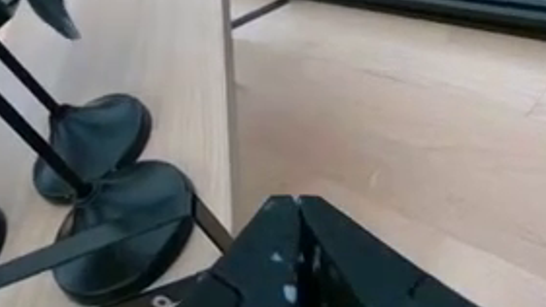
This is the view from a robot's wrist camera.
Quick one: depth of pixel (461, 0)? ~47.7 centimeters
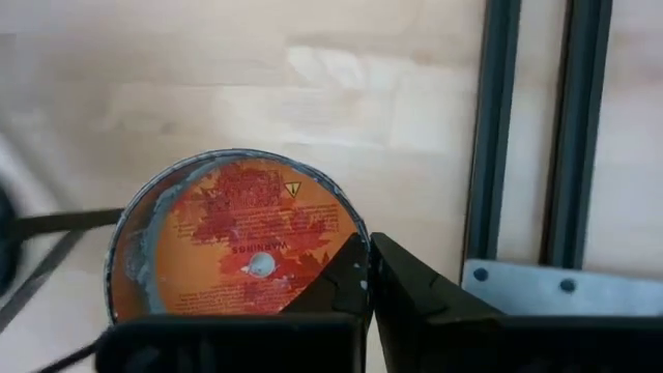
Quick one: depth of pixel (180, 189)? ~10.4 centimeters
